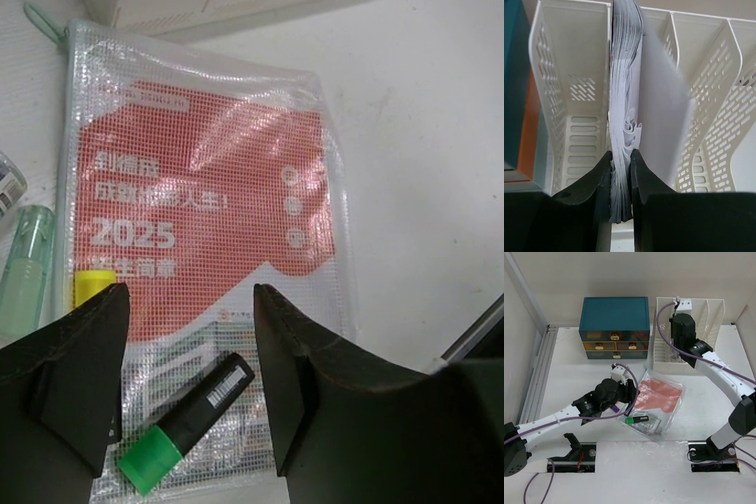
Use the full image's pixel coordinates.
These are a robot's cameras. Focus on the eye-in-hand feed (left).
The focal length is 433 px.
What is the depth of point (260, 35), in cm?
38.7
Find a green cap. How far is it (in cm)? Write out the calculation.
Position in the image: (150, 460)
Endpoints: (130, 480), (170, 440)
Size in pixels = sqrt((170 - 130)^2 + (480 - 440)^2) = 57 px
Physical size: about 3.2 cm
Depth = focal length * physical size / size in pixels = 433 * 3.2 / 57 = 24.3 cm
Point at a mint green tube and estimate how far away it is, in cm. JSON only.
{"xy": [26, 270], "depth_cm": 26.1}
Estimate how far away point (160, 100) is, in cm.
32.9
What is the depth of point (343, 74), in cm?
41.6
